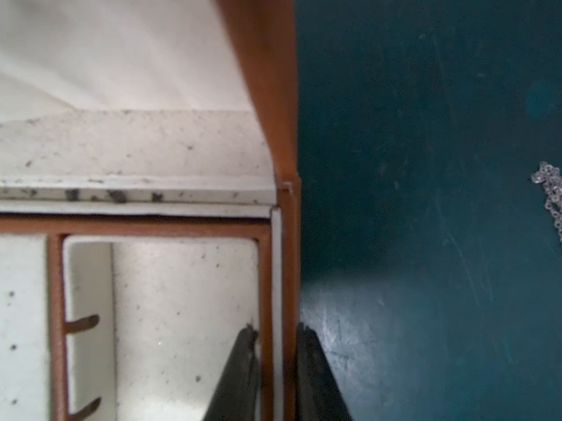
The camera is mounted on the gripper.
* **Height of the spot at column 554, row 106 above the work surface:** 0.0 cm
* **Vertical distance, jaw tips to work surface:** 4.4 cm
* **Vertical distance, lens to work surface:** 13.7 cm
